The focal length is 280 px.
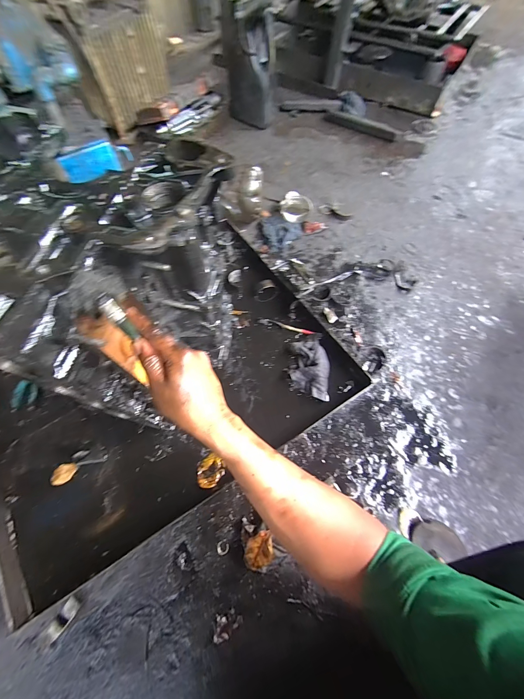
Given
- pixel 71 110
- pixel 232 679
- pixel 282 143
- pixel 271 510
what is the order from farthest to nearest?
pixel 282 143
pixel 71 110
pixel 232 679
pixel 271 510

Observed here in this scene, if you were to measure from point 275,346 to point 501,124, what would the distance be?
1.67 meters

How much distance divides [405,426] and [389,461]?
0.09 meters

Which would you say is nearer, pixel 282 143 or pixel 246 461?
pixel 246 461

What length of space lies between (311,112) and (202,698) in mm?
1912

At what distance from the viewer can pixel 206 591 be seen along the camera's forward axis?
1.766ft

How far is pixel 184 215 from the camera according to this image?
0.982 feet

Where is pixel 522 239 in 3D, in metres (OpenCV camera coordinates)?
(0.857, -0.363, 0.925)

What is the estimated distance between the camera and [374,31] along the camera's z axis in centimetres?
140.4

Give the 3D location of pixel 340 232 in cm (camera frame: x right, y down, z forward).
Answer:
(27.2, -40.6, 97.4)

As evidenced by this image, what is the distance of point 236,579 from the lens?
0.54 m

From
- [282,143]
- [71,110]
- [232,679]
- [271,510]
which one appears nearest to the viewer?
[271,510]

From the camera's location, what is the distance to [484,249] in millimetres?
931

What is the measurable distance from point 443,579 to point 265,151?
1392 millimetres

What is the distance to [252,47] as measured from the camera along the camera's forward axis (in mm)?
1074

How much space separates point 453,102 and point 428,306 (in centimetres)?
130.1

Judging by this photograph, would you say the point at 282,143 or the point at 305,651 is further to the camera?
the point at 282,143

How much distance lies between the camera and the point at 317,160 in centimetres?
114.8

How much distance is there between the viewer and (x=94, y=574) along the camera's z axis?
1.792ft

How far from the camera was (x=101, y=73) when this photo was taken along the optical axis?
99.2cm

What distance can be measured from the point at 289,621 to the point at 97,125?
1.21 metres

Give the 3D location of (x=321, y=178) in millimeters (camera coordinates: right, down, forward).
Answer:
(233, -674, 1105)
